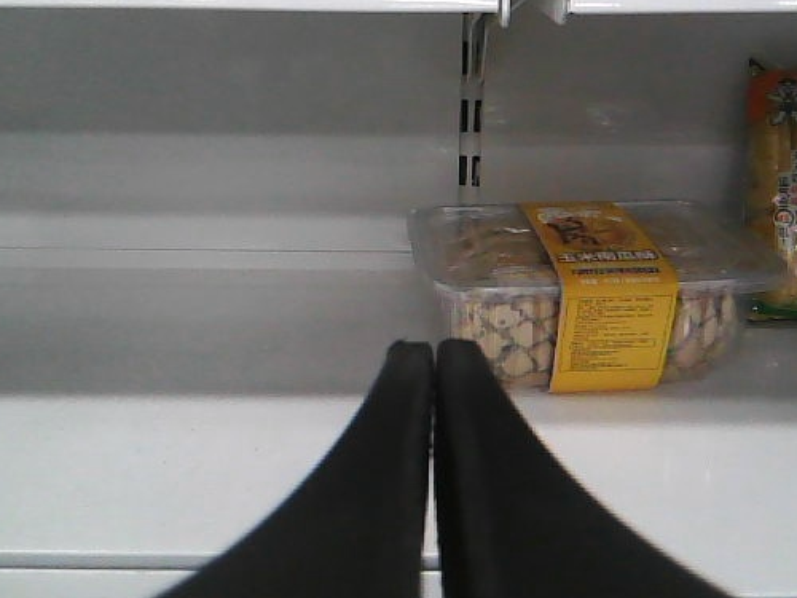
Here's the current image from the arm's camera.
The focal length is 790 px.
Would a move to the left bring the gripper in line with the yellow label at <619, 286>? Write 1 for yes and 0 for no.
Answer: 0
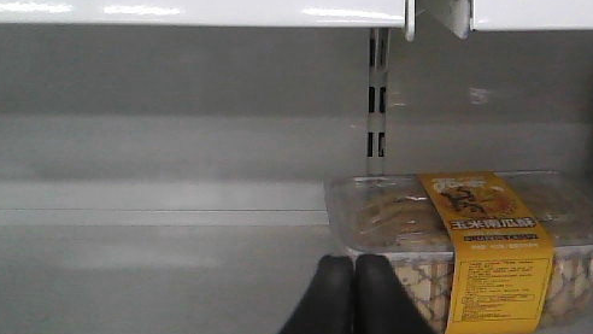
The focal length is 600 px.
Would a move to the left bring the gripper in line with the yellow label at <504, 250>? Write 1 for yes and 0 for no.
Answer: 0
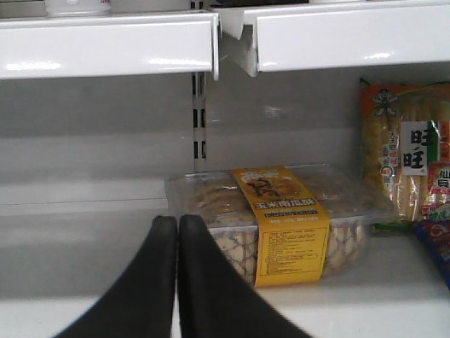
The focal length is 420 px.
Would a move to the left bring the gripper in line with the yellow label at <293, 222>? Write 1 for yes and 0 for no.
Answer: 0
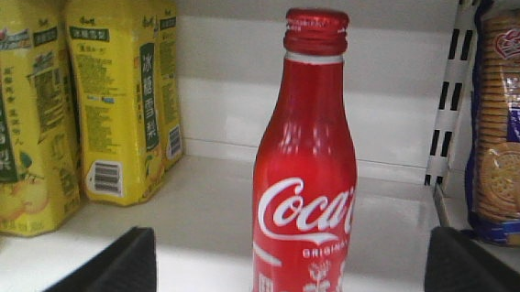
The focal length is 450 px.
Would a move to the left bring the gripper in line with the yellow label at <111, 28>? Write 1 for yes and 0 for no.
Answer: 1
